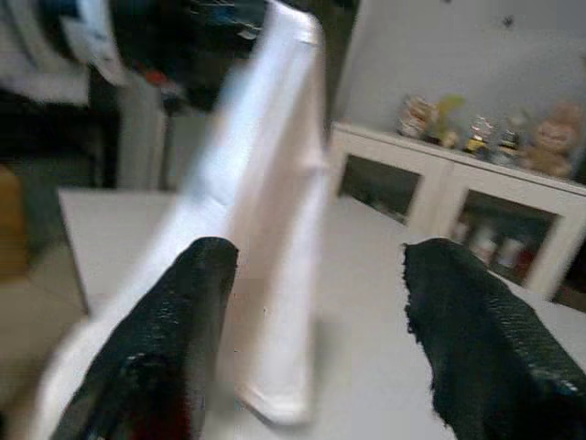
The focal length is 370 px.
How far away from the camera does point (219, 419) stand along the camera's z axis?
315 millimetres

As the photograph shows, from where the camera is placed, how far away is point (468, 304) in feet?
0.238

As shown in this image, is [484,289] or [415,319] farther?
[415,319]

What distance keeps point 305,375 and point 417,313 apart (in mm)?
281

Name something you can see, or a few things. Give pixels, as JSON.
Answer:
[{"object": "white garment", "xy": [275, 230]}]

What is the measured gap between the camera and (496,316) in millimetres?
65

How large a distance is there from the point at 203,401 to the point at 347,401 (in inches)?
13.47

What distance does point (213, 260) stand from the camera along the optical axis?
0.285 feet

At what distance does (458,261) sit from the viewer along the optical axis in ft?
0.266

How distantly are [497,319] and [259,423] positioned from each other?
0.312 m

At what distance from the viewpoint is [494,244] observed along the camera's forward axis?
1162 mm

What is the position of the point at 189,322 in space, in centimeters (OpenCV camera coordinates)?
(-1.8, 1.9, 6.5)

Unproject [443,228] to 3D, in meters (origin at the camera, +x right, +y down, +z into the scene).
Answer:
(0.464, 0.042, 1.144)

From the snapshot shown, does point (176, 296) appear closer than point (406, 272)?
Yes

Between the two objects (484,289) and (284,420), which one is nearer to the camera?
(484,289)

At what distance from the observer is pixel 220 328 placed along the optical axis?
86 millimetres

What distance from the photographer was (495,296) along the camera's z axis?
6.9cm

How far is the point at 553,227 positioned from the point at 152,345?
122.9 centimetres
